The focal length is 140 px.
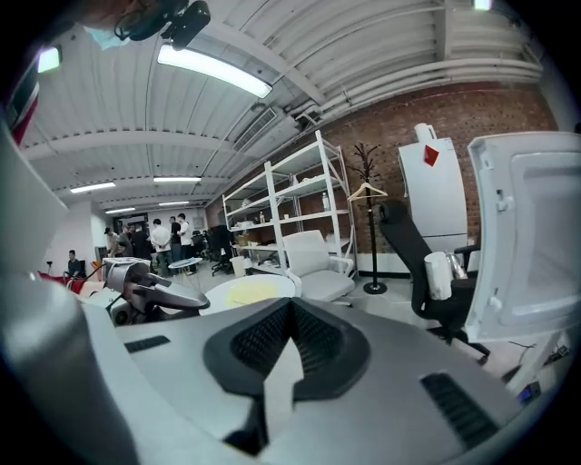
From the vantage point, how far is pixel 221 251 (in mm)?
2927

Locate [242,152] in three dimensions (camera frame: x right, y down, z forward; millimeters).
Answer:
(-886, -1478, 2372)

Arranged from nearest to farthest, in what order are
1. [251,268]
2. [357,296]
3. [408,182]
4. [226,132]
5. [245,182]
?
[408,182]
[357,296]
[226,132]
[251,268]
[245,182]

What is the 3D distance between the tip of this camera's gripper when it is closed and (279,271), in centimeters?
216.0

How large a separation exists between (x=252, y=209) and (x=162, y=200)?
13.403 feet

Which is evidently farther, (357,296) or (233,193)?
(233,193)

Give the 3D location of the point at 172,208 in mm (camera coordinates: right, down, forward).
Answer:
(-4573, -803, 4439)

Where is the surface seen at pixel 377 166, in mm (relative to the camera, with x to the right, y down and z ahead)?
(1117, -786, 1473)

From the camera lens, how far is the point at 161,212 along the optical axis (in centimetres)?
418.6

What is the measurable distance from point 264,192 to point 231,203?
1255 millimetres

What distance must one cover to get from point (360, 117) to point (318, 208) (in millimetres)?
1494

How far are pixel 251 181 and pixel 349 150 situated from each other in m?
1.655

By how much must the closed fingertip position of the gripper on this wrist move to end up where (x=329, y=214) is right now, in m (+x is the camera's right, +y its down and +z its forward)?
(0.422, -0.197, 1.271)

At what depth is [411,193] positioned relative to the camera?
86.9cm

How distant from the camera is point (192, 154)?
8.399 ft

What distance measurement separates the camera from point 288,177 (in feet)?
7.861

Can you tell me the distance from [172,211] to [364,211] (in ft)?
20.461

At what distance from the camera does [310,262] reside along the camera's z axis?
1247mm

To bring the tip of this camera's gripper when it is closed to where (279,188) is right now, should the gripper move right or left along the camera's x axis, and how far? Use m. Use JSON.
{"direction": "left", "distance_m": 0.185}

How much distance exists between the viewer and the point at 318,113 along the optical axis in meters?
1.577

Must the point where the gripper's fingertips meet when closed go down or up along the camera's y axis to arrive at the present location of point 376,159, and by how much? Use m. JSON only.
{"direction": "up", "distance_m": 0.937}

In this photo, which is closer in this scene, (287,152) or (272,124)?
(272,124)

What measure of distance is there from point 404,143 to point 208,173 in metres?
4.459

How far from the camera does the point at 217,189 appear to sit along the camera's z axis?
15.341 feet

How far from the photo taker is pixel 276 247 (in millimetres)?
2065

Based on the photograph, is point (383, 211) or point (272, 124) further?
point (272, 124)

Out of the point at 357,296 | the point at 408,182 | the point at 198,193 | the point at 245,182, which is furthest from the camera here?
the point at 198,193
